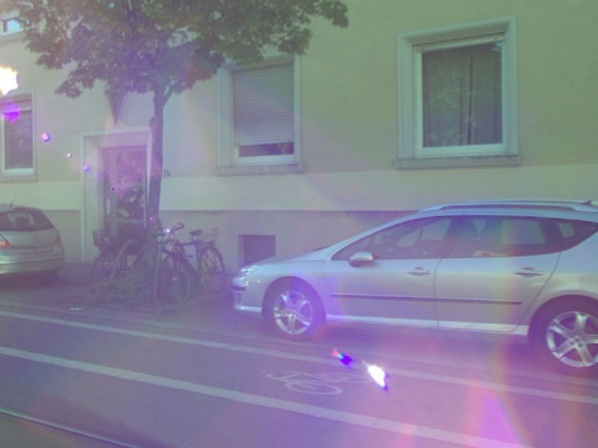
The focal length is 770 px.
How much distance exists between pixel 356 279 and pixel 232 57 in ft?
16.3

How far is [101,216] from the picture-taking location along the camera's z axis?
15.4 m

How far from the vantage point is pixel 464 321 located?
774cm

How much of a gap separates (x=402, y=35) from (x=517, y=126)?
210cm

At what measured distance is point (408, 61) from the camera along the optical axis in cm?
1201

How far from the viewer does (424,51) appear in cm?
1204

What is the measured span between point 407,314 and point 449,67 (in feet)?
18.1

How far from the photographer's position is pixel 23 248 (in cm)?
1196

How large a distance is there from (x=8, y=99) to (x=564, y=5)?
1131 cm

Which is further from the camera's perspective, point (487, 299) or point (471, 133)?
point (471, 133)

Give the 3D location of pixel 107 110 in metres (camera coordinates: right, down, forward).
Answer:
(-3.81, -2.23, 14.93)

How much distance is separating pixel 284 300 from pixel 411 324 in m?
1.41

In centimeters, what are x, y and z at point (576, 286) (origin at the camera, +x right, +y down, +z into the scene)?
(230, 51, 733)

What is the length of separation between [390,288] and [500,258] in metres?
1.04

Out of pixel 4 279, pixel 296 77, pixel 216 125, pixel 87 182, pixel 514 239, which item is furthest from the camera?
pixel 87 182

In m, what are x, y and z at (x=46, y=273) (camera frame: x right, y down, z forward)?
(-4.18, 0.82, 12.28)

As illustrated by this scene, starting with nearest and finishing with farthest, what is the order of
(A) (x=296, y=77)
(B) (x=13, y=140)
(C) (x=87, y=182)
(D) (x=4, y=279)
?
(D) (x=4, y=279) → (A) (x=296, y=77) → (C) (x=87, y=182) → (B) (x=13, y=140)

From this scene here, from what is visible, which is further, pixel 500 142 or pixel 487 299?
pixel 500 142

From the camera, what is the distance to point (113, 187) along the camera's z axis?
603 inches

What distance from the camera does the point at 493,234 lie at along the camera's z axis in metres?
7.66

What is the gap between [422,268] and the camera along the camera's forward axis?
26.2ft

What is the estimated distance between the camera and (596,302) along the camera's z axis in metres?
7.28

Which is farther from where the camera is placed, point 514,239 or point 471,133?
point 471,133
